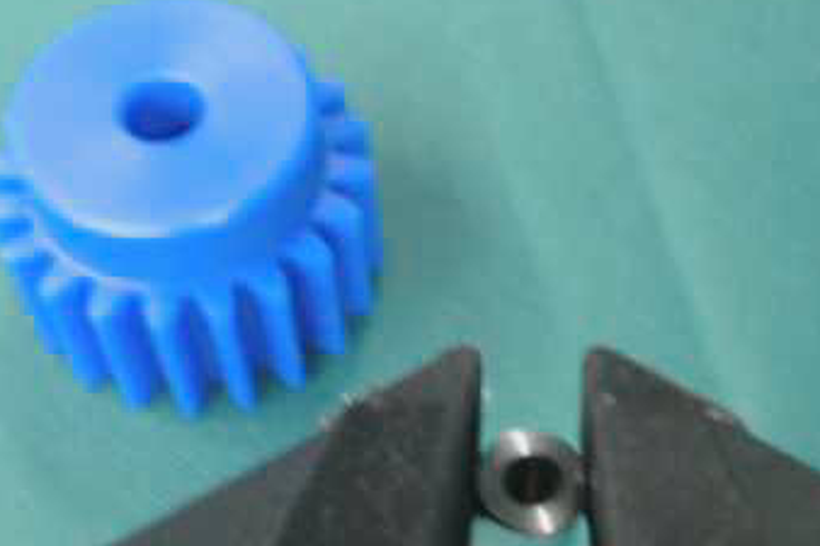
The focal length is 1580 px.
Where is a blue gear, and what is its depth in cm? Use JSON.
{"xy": [180, 212], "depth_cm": 24.3}
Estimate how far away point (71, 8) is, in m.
0.322
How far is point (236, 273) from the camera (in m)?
0.252
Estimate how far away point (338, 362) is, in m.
0.279
